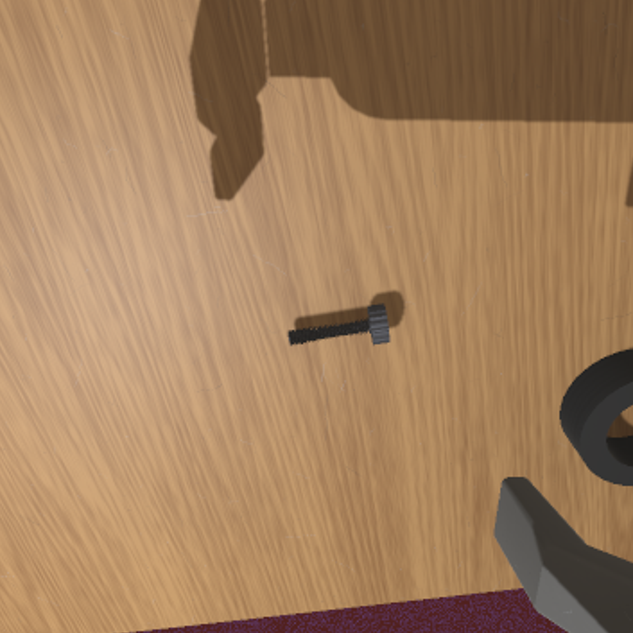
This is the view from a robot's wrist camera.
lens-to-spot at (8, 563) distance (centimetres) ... 27
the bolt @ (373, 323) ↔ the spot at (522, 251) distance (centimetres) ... 6
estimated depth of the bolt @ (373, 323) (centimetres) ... 20
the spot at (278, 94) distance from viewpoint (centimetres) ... 18
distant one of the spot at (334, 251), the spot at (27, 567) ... spot at (27, 567)
